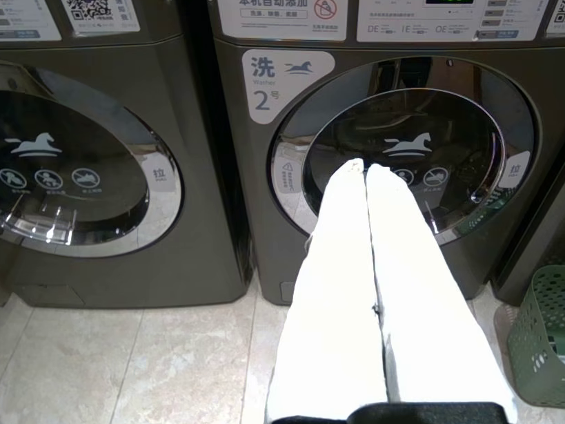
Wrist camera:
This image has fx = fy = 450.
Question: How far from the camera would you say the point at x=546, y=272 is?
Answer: About 43 inches.

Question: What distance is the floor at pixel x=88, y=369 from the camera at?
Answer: About 52 inches.

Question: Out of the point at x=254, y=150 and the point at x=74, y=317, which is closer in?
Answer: The point at x=254, y=150.

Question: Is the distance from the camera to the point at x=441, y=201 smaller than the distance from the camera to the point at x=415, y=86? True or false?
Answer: False.

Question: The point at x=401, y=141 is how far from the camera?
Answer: About 35 inches.

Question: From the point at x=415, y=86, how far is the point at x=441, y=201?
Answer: About 13 inches.

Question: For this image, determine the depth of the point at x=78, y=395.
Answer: About 51 inches.

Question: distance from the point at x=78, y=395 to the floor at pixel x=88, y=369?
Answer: About 3 inches.

